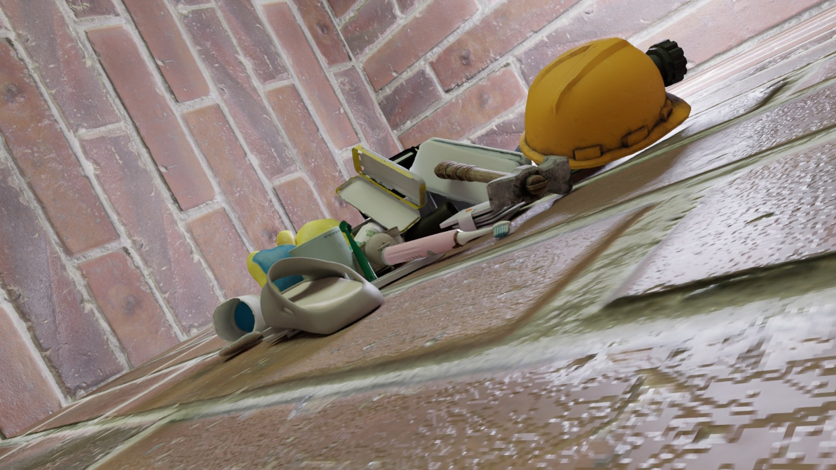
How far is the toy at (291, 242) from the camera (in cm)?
111.7
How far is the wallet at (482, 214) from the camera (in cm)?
84.5
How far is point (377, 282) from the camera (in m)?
0.814
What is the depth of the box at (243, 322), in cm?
97.3
